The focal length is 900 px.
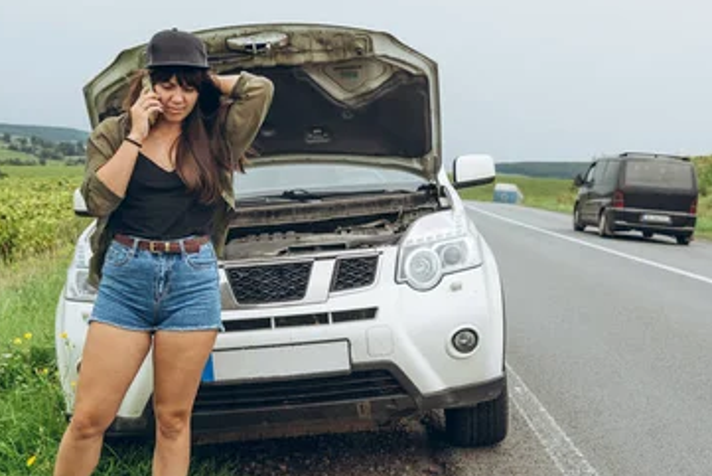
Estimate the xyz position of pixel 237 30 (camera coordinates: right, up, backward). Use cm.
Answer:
(-57, 100, -443)

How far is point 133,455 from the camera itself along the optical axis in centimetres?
407

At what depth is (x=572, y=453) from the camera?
4.43 meters

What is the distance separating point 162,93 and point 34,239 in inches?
489

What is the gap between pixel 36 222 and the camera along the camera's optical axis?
48.9 feet

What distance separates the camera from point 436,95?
16.3ft

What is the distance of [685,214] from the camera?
18413 millimetres

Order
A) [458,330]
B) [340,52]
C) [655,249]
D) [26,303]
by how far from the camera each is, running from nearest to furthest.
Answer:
[458,330], [340,52], [26,303], [655,249]

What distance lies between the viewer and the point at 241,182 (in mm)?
5328

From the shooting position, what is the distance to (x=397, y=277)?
395 cm

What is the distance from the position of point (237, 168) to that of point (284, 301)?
0.73 meters

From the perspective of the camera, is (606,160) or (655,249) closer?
(655,249)

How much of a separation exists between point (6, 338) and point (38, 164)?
204 ft

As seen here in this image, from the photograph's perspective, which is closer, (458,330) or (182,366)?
(182,366)

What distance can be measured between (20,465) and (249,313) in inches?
48.0

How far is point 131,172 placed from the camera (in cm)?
297

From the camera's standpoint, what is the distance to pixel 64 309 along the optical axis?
3960mm

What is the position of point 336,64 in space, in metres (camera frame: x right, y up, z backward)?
(-0.10, 0.91, -4.80)

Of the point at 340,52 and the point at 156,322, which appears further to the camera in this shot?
the point at 340,52

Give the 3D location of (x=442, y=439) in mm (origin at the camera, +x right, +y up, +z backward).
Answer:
(447, -1036, -4604)

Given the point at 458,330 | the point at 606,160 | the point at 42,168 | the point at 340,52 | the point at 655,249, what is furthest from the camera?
the point at 42,168

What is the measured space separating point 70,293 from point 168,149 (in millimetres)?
1229

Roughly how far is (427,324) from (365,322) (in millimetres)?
276
